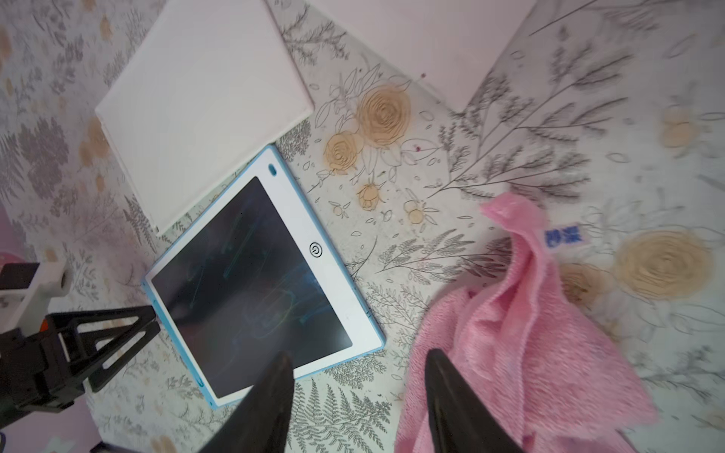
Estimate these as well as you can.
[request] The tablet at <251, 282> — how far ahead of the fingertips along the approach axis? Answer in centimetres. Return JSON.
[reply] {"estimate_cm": 12.9}
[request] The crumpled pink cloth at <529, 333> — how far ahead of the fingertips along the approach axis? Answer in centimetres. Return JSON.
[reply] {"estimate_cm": 4.6}
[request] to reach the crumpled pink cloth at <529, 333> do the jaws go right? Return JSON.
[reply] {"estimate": true}
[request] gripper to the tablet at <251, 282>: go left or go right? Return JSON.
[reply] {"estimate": "left"}
